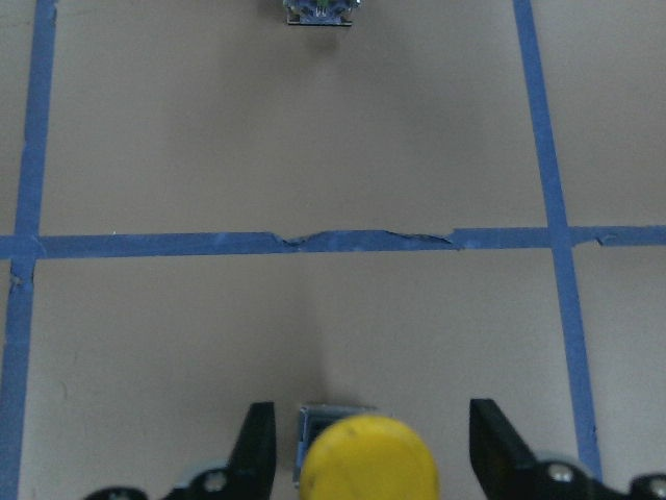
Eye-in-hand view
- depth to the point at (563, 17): 24.9 cm
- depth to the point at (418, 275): 21.6 cm
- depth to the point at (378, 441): 12.2 cm
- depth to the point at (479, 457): 14.1 cm
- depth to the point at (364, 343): 20.8 cm
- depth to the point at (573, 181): 23.1 cm
